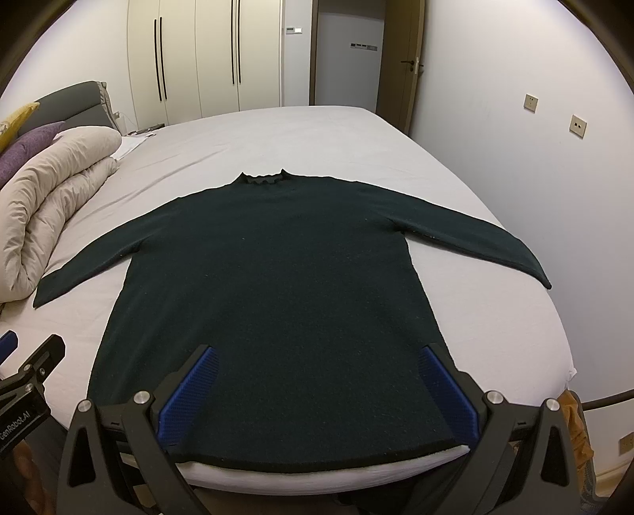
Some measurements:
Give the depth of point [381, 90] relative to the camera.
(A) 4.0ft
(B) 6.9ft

B

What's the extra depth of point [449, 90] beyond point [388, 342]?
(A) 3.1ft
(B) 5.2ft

A

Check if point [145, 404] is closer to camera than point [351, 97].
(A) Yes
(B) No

A

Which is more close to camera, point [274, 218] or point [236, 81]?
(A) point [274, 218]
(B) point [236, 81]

A

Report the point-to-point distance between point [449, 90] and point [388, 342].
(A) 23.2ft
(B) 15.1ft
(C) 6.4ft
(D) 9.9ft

C

